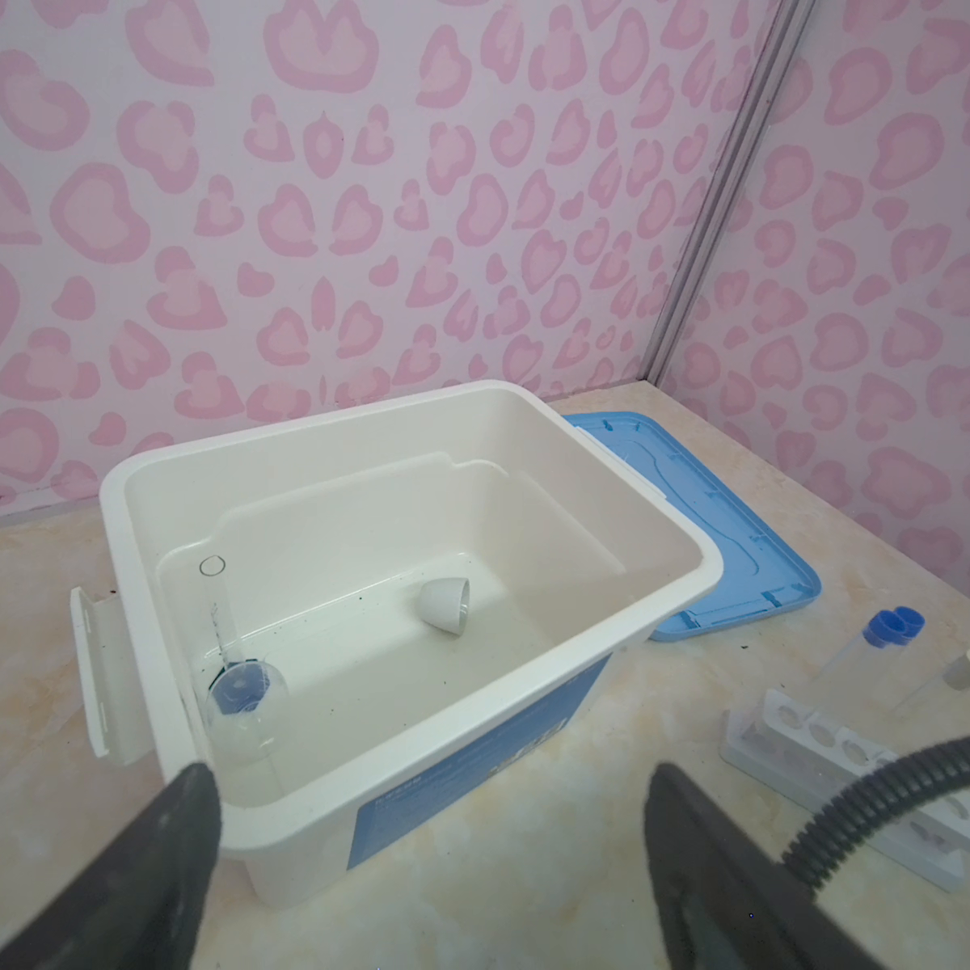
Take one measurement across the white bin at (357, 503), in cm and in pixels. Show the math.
Actual size ≈ 35.2 cm
Edge pixels: (103, 755), (585, 432)
Size in pixels = √((585 - 103)² + (755 - 432)²) = 580 px
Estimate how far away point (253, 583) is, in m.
0.423
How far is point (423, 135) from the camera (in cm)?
54.7
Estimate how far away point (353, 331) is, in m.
0.624
